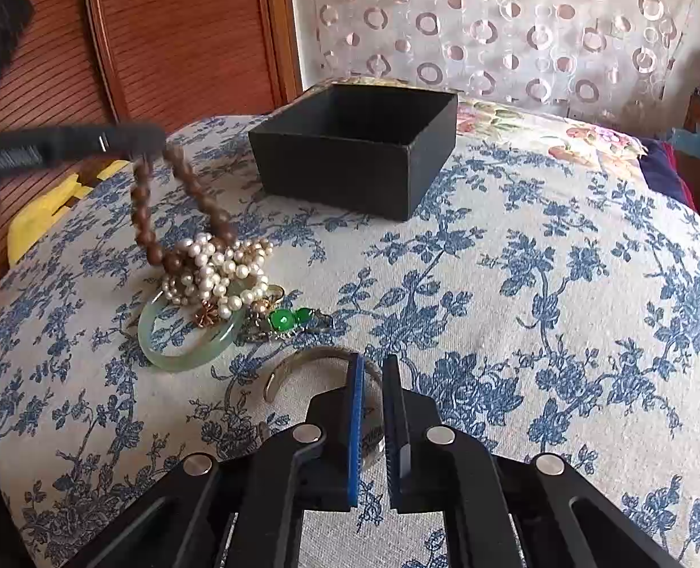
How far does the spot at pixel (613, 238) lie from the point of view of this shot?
0.202 m
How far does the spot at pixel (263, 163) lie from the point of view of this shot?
0.253 m
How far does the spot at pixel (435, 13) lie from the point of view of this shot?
1.497 m
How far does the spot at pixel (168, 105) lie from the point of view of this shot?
0.867 m
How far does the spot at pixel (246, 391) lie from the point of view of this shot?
0.159 m
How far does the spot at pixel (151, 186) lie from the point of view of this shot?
0.328 m
